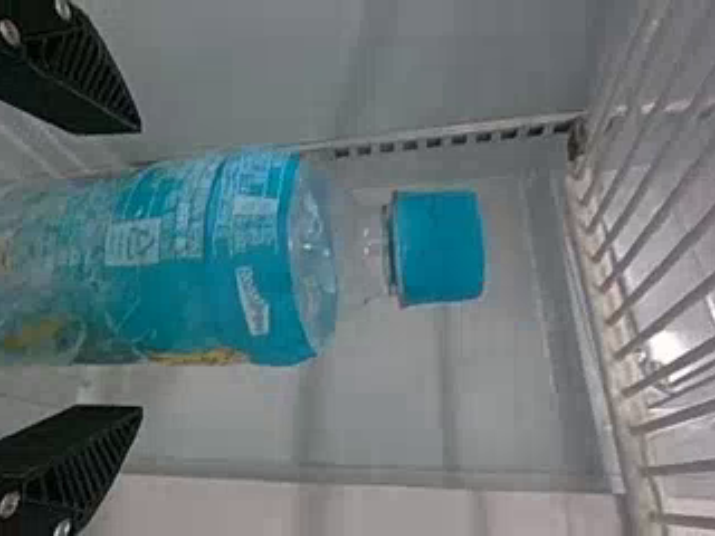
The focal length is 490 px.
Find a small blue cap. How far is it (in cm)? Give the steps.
Position in the image: (434, 217)
Edge pixels: (435, 193), (440, 300)
Span in the image = sqrt((440 - 435)**2 + (300 - 193)**2) = 107 px
Real span ~ 2.7 cm
Distance from the camera = focal length * real span / span in the image = 490 * 2.7 / 107 = 12.4 cm
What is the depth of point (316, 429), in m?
0.28
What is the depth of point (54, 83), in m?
0.12
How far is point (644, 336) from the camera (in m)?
0.20
